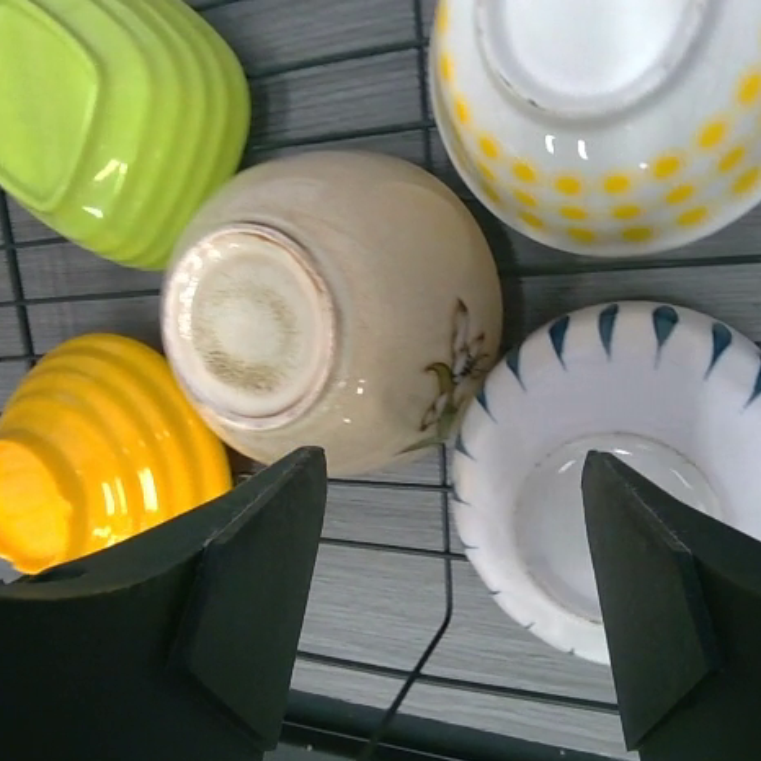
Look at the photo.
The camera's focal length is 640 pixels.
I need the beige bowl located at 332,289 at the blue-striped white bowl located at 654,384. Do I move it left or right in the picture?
right
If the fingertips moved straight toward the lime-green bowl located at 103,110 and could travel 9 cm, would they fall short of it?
yes
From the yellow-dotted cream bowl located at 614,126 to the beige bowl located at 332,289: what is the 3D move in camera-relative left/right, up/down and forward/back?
left by 7.0 cm, down by 3.4 cm, forward by 2.3 cm
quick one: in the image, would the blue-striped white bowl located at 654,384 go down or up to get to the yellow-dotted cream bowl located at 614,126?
up
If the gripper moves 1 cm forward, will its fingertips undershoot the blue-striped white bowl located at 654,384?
yes
